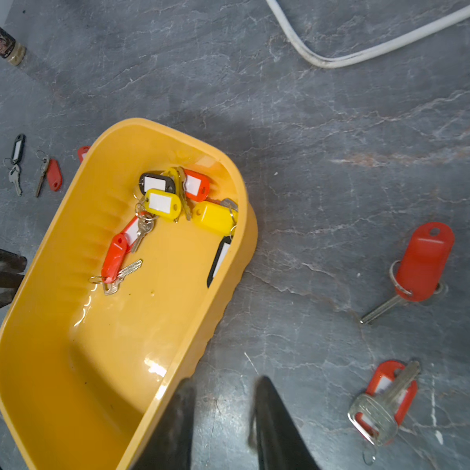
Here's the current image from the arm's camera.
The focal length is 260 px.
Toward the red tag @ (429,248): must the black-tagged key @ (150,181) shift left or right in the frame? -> Right
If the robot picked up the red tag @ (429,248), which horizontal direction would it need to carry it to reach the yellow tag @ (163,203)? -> Left
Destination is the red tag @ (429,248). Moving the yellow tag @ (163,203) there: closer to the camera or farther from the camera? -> Closer
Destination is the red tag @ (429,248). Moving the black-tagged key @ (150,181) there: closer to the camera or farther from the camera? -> Closer
